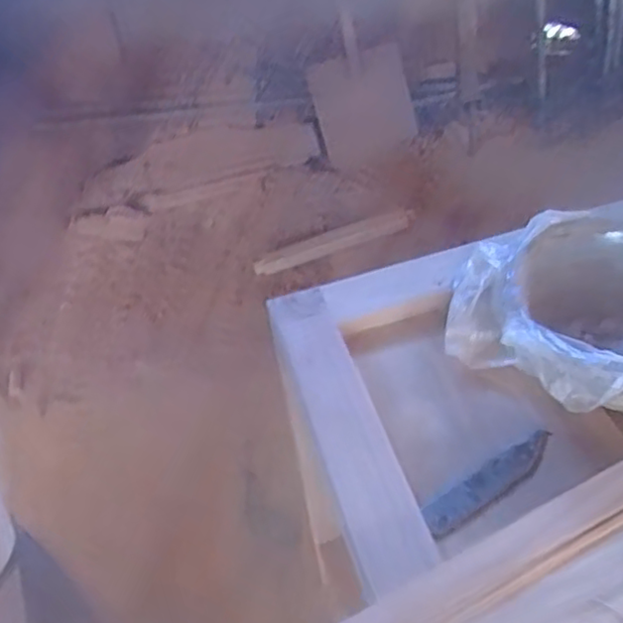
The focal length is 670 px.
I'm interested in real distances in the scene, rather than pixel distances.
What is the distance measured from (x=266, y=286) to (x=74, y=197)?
0.66 m

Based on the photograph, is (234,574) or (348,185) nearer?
(234,574)

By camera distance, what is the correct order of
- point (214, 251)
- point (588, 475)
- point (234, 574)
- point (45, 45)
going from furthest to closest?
point (45, 45) → point (214, 251) → point (234, 574) → point (588, 475)

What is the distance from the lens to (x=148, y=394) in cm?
155.3

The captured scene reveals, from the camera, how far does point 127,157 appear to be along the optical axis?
1.93 m

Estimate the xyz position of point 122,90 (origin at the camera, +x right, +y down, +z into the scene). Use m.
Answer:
(-0.591, -0.689, 2.007)

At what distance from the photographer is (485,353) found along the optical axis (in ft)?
2.09

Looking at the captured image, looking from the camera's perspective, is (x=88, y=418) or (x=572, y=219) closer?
(x=572, y=219)

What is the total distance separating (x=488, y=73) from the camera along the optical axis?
2055mm

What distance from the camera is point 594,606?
1.555 ft

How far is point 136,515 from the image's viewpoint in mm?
1315

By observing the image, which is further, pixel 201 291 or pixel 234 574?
pixel 201 291

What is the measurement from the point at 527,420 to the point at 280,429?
0.90 meters

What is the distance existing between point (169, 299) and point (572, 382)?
1294 millimetres

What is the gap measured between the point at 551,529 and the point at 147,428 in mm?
1108

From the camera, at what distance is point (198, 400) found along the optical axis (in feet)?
5.04

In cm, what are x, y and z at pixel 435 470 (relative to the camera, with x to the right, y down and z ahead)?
(10.1, 13.1, 57.6)

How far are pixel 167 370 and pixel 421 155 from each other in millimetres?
900

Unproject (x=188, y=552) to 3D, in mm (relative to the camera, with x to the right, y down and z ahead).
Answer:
(-227, 439, 1257)

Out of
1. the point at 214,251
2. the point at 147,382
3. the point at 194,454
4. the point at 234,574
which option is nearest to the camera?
the point at 234,574

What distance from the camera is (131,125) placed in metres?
1.96

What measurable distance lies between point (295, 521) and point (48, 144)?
53.01 inches

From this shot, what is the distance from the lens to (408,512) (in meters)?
0.54
